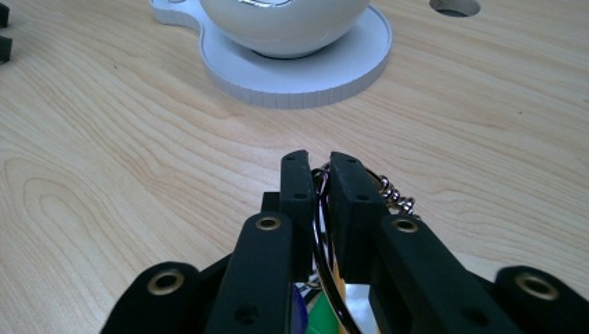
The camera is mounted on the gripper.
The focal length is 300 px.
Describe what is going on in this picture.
A black gripper is holding a shiny ring with a beaded metal chain and some colourful pieces attached. Beyond it, a glossy white rounded object sits on a pale blue-grey round base.

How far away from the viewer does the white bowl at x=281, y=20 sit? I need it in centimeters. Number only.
19.0

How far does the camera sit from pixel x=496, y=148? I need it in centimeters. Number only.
20.1

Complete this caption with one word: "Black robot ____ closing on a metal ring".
gripper

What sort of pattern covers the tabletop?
light wood grain

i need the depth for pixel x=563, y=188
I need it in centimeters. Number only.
18.2

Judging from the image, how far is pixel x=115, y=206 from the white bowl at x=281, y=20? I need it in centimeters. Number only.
15.6

